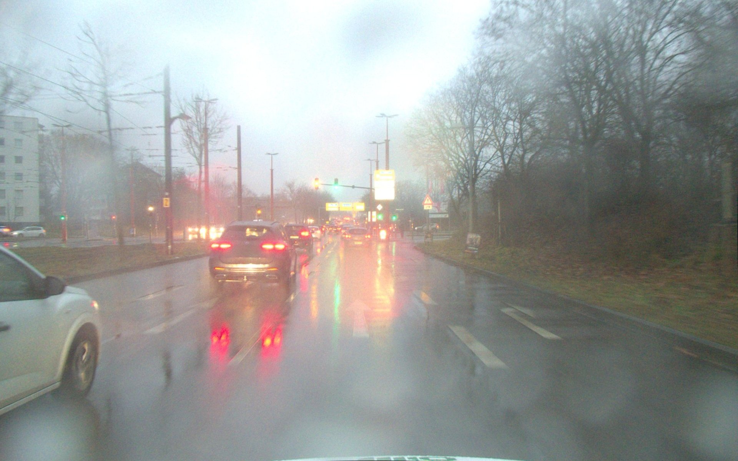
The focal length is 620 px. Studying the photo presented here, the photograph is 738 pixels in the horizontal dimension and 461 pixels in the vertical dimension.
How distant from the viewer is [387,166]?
6515cm

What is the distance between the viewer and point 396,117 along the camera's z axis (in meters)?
64.5

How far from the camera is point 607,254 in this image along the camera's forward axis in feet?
63.6

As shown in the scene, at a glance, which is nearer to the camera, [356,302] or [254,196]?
[254,196]

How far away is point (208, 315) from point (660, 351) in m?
9.00

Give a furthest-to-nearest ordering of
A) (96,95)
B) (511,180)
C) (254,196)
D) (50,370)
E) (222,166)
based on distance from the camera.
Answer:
(511,180), (222,166), (96,95), (254,196), (50,370)

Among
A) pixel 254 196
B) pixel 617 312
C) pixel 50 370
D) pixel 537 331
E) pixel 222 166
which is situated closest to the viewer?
pixel 50 370

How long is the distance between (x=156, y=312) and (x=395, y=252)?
3919 centimetres

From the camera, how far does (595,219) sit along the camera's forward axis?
951 inches

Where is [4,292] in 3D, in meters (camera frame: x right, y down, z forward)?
(-2.56, 0.43, 4.29)

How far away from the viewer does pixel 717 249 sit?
1342cm

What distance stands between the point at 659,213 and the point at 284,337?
12.2m

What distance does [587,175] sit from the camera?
23968mm

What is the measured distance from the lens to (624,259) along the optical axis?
17.7 m

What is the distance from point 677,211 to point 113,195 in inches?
887

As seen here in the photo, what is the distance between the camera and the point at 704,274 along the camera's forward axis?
14.0 meters

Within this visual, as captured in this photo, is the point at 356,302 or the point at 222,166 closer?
the point at 222,166

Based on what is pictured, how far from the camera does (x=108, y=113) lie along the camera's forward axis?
21810 mm

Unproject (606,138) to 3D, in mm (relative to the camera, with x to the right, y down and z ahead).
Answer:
(9938, -3629, 26677)

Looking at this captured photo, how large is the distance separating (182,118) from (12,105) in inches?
543

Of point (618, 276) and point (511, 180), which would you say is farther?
point (511, 180)

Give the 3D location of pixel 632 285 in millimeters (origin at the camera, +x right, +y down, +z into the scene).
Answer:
(6064, 1312, 14603)

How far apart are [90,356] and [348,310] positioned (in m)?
60.5
